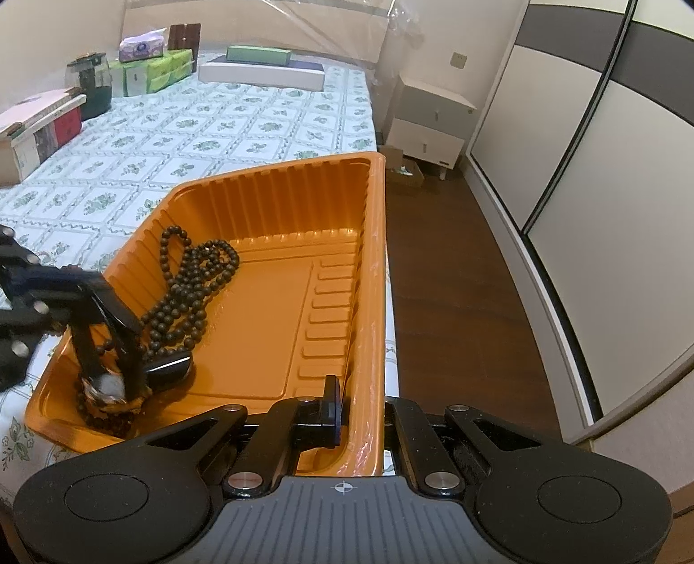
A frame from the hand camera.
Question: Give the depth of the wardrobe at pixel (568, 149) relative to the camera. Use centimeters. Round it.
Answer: Close to 102cm.

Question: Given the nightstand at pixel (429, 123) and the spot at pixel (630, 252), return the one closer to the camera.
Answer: The nearer one is the spot at pixel (630, 252).

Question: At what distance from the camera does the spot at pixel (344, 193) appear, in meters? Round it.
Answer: About 0.29m from the camera.

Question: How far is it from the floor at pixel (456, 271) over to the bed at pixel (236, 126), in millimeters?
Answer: 963mm

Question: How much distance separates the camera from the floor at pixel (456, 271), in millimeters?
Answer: Approximately 1254mm.

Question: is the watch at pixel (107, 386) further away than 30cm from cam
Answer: No

